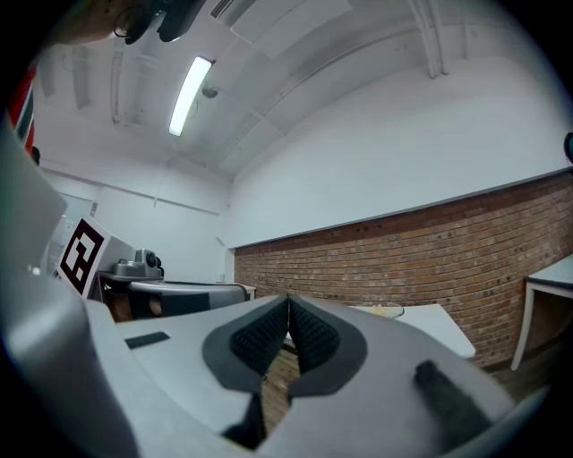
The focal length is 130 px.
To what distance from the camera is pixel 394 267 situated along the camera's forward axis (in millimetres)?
880

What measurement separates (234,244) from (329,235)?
1.750 m

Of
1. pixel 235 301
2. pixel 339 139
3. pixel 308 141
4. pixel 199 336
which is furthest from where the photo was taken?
pixel 308 141

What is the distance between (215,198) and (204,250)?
1.126 m

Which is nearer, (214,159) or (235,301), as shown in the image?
(235,301)

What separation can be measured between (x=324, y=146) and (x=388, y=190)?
88.0cm

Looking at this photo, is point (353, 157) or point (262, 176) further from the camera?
point (262, 176)

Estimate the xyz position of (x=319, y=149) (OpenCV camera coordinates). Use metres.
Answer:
(0.351, -0.918, 1.414)

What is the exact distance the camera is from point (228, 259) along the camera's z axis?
254.5 cm

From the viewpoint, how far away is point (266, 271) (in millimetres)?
1879

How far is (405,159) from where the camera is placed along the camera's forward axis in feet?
2.649

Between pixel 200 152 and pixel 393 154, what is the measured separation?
310.3 cm

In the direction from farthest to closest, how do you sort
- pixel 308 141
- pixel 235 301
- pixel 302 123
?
pixel 302 123, pixel 308 141, pixel 235 301

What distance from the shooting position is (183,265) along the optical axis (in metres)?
1.934

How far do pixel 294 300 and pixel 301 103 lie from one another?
2.278 meters

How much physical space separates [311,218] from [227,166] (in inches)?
94.62

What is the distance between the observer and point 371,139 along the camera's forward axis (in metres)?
1.017

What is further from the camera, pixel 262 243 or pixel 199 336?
pixel 262 243

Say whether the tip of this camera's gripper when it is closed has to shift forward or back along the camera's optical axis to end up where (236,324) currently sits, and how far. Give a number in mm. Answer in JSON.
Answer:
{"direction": "back", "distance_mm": 50}

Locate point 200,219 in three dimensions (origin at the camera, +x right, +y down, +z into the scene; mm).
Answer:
(-1703, -182, 2327)

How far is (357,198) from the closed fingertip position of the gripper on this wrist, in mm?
1154

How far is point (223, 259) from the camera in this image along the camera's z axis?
248.5cm

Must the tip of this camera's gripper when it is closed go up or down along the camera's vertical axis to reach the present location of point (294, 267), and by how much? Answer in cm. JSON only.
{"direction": "down", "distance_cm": 40.5}

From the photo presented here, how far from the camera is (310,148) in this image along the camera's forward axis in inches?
59.52

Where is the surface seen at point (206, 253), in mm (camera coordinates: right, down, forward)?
(-1542, 460, 2285)

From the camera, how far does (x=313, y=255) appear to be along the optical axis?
140.9cm

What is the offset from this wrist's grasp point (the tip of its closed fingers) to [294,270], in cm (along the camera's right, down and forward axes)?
(7.0, 43.6, 144.1)
